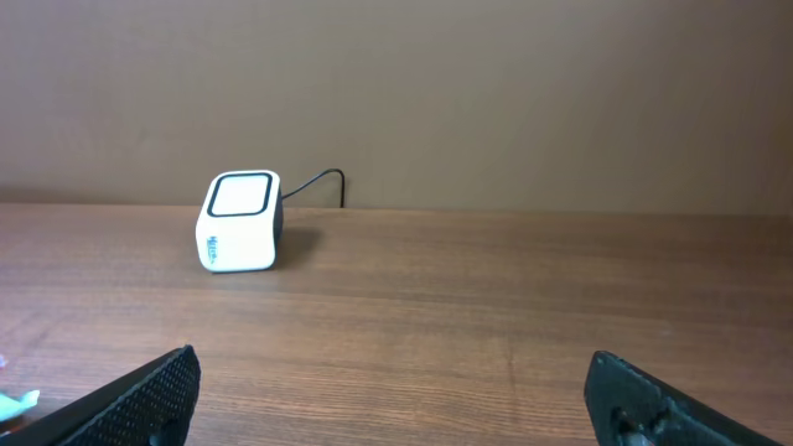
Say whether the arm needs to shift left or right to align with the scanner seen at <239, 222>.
Left
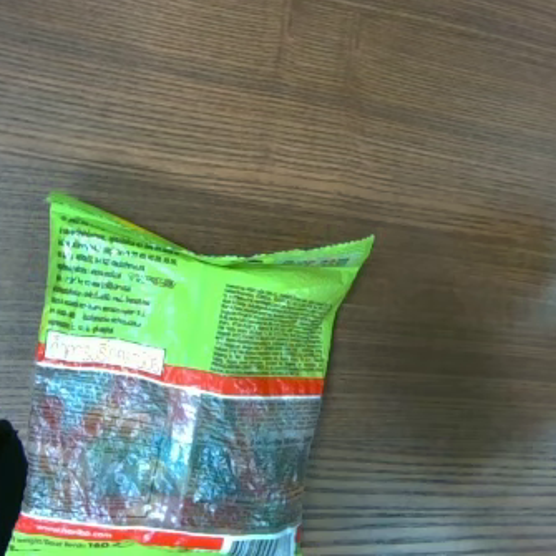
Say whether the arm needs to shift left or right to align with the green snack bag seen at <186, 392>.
Left
